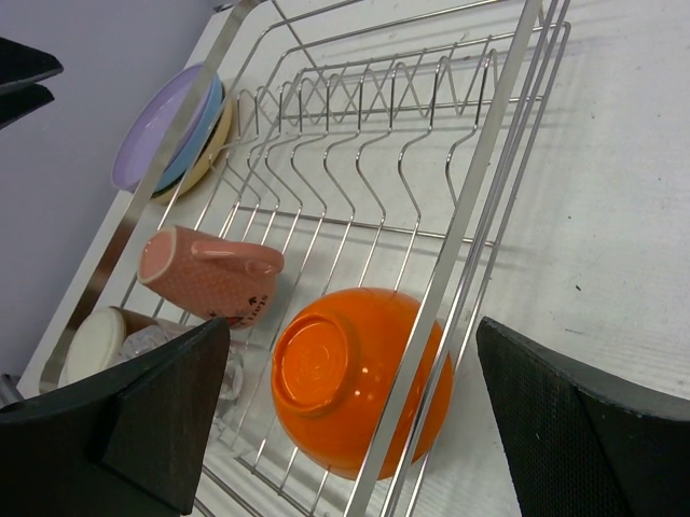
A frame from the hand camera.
### Across the image, toward the pink mug, which way does the orange bowl at pixel [339, 352] need to go? Left or right? Return JSON.
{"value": "left"}

### Is the lavender plate at pixel [142, 140] to the left or right of the orange bowl at pixel [339, 352] in the image? Return JSON.
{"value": "left"}

### Relative to where the pink mug is, is the lavender plate at pixel [142, 140] farther from the lens or closer to it? Return JSON.
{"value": "farther"}

### Relative to the photo, should the lavender plate at pixel [142, 140] be pushed down or up so it arrives at the orange bowl at pixel [339, 352]? Return JSON.
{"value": "down"}

### Can you tell whether the lavender plate at pixel [142, 140] is farther from the camera or closer to it than the orange bowl at pixel [339, 352]? Return JSON.
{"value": "farther"}

### Assuming the lavender plate at pixel [142, 140] stays put, should the pink mug be carried down or up in the picture to reach it? Return JSON.
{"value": "up"}

